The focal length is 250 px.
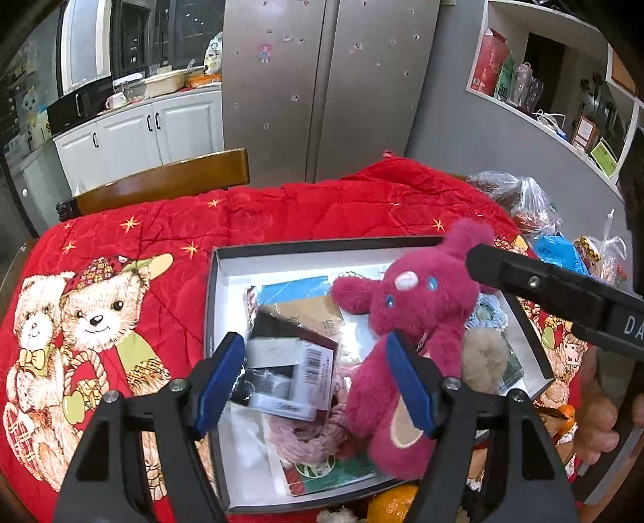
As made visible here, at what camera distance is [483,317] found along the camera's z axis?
22.0cm

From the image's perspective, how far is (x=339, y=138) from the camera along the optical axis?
3.364 feet

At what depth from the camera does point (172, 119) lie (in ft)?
3.497

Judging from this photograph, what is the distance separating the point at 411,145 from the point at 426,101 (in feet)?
0.876

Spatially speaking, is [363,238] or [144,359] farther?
[363,238]

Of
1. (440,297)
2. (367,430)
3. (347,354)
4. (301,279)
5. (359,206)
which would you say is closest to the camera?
(367,430)

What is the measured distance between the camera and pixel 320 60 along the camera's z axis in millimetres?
731

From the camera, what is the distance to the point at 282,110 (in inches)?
34.91

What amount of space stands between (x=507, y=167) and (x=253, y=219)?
876 mm

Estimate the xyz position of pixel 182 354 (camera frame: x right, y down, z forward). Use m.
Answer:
(-0.114, 0.073, 0.179)

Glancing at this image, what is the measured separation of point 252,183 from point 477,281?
3.872 ft

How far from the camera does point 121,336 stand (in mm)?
176

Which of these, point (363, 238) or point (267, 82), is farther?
point (267, 82)

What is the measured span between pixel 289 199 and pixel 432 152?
39.39 inches

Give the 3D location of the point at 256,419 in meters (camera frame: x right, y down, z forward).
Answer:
(-0.043, 0.108, 0.150)

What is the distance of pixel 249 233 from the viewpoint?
11.16 inches

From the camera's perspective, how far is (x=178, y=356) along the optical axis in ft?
0.582
